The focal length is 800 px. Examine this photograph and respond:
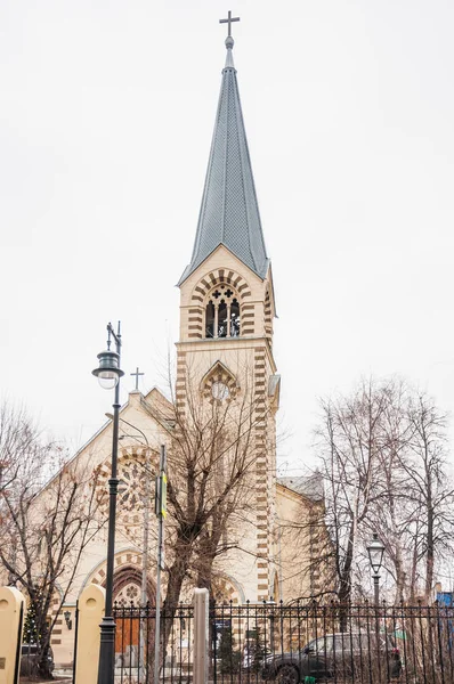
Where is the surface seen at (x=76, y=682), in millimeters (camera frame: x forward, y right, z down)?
(16375, -3074, 6977)

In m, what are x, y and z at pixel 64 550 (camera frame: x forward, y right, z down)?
(27.47, -5.59, 7.16)

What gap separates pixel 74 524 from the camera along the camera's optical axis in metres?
33.9

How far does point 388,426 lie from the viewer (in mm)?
37125

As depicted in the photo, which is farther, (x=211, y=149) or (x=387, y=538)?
(x=211, y=149)

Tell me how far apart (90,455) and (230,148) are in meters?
19.3

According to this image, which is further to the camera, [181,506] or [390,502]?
[390,502]

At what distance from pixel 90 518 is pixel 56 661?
750 cm

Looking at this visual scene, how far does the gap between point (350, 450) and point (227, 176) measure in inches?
629

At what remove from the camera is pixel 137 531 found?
3338 cm

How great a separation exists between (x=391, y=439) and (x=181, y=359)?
10.2 meters

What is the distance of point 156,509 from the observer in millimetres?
15422

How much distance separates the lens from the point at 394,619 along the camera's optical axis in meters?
17.3

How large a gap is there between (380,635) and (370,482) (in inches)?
611

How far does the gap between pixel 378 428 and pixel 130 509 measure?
39.1ft

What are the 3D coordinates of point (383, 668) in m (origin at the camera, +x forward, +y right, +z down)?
(18.48, 3.63, 7.56)

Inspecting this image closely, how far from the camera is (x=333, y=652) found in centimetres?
1758

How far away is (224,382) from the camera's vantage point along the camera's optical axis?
1447 inches

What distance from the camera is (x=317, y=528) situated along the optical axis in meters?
37.8

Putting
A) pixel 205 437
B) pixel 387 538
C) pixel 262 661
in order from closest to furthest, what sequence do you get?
1. pixel 262 661
2. pixel 205 437
3. pixel 387 538

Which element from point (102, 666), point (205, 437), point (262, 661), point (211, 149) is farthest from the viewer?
point (211, 149)

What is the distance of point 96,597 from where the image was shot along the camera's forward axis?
1705 centimetres

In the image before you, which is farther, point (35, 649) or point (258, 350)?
point (258, 350)
